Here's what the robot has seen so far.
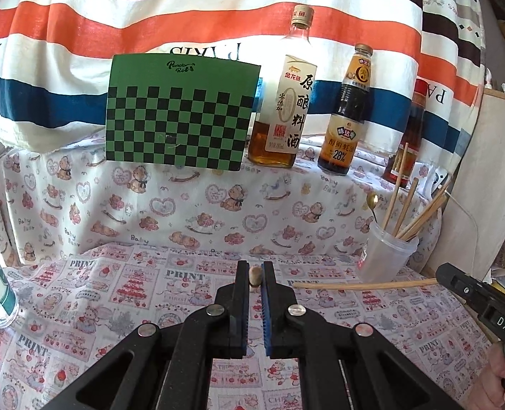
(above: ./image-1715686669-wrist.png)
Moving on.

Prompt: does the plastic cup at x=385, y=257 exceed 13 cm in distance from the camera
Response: yes

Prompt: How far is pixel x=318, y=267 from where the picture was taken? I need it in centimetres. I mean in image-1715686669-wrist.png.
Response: 35.9 cm

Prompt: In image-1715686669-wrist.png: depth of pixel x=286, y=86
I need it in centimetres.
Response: 25.8 cm

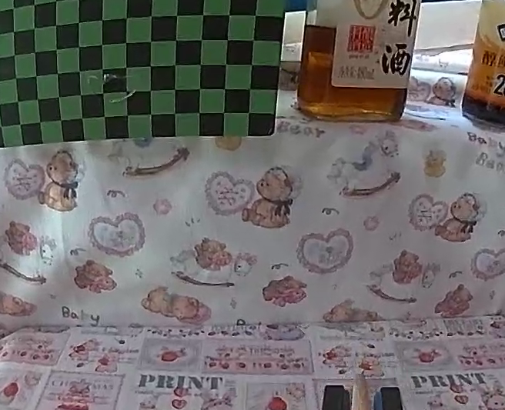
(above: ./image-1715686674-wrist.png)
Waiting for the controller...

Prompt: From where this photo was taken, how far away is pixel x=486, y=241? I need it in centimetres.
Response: 31.2 cm

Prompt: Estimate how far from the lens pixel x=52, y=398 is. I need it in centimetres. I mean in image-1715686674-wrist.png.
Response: 26.2 cm

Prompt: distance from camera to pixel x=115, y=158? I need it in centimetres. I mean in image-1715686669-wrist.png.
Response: 23.1 cm

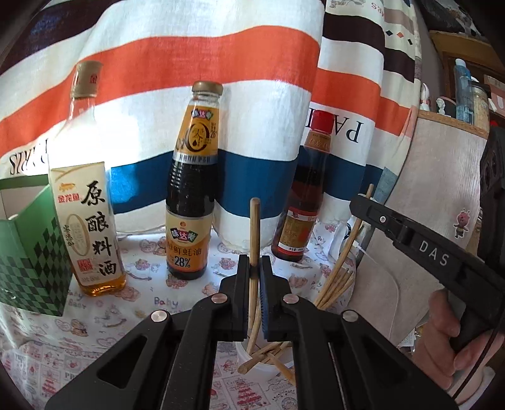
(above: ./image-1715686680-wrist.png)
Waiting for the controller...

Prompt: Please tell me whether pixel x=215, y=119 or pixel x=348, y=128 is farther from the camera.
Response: pixel x=348, y=128

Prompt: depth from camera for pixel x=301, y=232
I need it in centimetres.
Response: 31.0 cm

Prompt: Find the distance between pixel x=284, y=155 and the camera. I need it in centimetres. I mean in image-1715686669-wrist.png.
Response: 31.4 cm

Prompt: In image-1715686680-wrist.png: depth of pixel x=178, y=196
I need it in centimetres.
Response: 20.0 cm

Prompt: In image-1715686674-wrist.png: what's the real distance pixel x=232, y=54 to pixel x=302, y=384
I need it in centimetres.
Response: 19.8 cm

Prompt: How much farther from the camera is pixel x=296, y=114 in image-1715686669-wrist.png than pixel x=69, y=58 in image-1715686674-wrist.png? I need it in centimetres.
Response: 5.0 cm

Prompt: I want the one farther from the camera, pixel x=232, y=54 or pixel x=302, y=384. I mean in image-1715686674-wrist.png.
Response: pixel x=302, y=384

